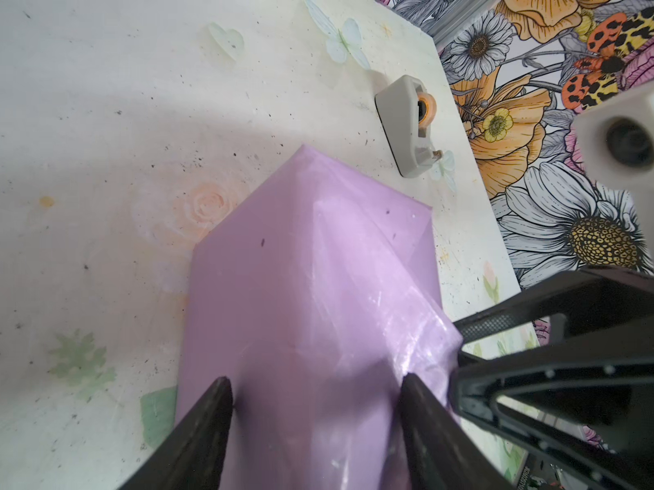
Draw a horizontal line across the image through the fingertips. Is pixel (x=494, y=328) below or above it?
Above.
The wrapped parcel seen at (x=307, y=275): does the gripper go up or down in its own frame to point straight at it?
Up.
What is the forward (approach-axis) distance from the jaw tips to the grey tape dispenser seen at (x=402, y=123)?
327 millimeters.
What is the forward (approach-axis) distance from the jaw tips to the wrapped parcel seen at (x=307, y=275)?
9 millimeters.
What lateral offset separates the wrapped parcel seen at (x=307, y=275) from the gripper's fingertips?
Left 2 millimeters.
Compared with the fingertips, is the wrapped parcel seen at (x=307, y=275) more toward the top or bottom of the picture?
Top.
